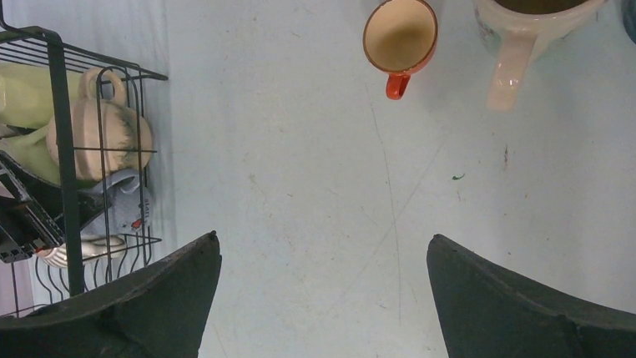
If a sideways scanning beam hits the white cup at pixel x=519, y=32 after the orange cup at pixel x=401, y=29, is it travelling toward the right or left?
right
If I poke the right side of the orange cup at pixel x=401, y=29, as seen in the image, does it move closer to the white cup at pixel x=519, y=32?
no
